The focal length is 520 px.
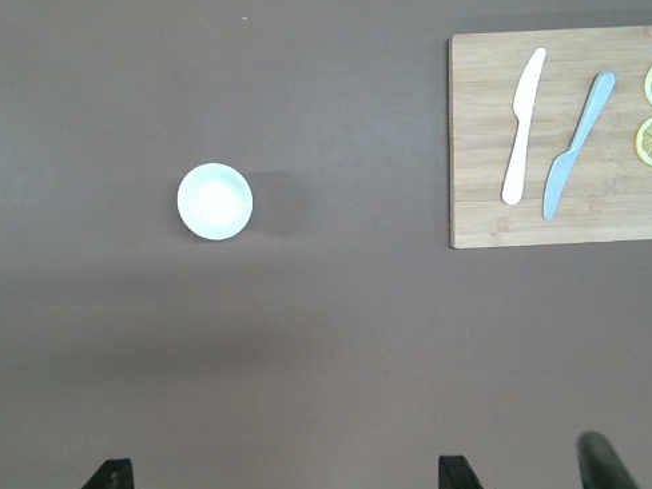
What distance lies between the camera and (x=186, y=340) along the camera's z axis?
0.625m

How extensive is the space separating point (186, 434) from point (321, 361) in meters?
0.196

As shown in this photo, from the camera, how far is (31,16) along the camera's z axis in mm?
580

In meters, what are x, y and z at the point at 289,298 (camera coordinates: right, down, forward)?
(-0.044, 0.066, 0.623)

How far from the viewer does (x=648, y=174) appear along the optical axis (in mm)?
606

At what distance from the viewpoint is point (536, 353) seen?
0.640 meters

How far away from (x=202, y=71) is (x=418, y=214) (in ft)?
0.975

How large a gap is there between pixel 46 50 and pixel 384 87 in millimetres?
382

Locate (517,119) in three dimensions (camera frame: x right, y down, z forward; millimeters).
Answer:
(217, -141, 595)

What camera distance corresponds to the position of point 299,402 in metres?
0.637

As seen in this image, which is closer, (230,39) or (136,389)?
(230,39)

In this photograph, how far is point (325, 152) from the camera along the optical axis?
0.607 metres

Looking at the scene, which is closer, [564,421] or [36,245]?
[36,245]

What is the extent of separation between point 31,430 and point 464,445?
55.1cm

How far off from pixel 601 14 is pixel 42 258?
70.6cm

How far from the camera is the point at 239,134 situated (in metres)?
0.602

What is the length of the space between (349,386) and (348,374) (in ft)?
0.052

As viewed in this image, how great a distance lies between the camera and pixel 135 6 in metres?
0.583

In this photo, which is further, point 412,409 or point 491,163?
point 412,409

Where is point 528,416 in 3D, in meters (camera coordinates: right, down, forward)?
(0.259, 0.220, 0.649)

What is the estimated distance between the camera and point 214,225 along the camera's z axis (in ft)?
1.752
